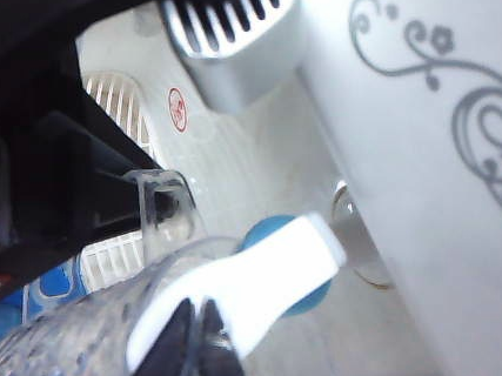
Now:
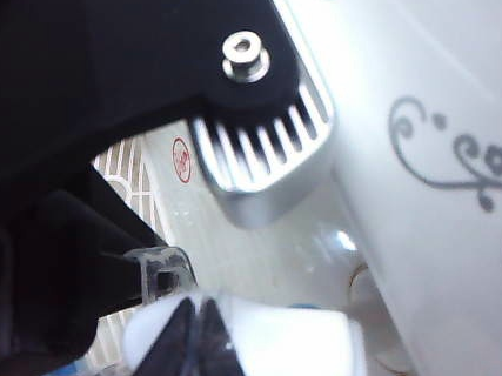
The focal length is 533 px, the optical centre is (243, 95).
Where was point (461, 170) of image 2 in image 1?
[411, 55]
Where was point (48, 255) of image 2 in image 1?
[36, 165]
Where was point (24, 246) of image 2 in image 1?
[12, 156]
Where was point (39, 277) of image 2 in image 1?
[28, 185]
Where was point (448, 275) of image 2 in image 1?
[403, 158]
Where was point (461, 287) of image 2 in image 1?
[414, 167]
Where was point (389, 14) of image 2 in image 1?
out of view
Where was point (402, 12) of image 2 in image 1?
out of view
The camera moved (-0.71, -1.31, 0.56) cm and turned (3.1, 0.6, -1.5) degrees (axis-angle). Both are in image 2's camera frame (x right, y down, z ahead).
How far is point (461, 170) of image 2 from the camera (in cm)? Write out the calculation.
Same point in image 1: (411, 55)
Lens distortion: small
Without the rotation = (411, 55) rotated by (-3.1, -0.6, 1.5) degrees = (405, 88)
Disparity in y = 88 - 170 = -82 px
Pixels from centre = 88 - 95 = -7 px
Depth = (focal length · move down - pixels from centre · move ahead) / disparity = (533 · (-1.31) - (-7) · 0.56) / (-82) = (-698.23 - (-3.92)) / (-82) = -694.31 / (-82) = 8.5 cm
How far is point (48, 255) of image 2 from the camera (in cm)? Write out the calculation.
Same point in image 1: (36, 165)
Lens distortion: small
Without the rotation = (36, 165) rotated by (-3.1, -0.6, 1.5) degrees = (26, 189)
Disparity in y = 189 - 255 = -66 px
Pixels from centre = 189 - 95 = 94 px
Depth = (focal length · move down - pixels from centre · move ahead) / disparity = (533 · (-1.31) - 94 · 0.56) / (-66) = (-698.23 - 52.64) / (-66) = -750.87 / (-66) = 11.4 cm
